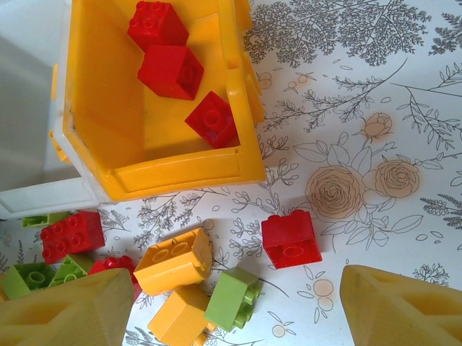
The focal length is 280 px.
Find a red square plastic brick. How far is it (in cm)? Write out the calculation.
Position in the image: (289, 237)
Endpoints: (264, 246), (314, 234)
Size in the image = √((314 - 264)² + (246 - 234)²) = 51 px
Real size ≈ 3.1 cm
Depth = focal length · real size / size in the image = 280 · 3.1 / 51 = 17.0 cm
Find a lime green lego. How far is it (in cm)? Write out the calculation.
Position in the image: (238, 288)
Endpoints: (222, 328), (245, 271)
Size in the image = √((245 - 222)² + (328 - 271)²) = 61 px
Real size ≈ 3.9 cm
Depth = focal length · real size / size in the image = 280 · 3.9 / 61 = 17.9 cm
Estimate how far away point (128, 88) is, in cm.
24.0
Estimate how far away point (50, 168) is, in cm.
28.2
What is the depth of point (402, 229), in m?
0.181
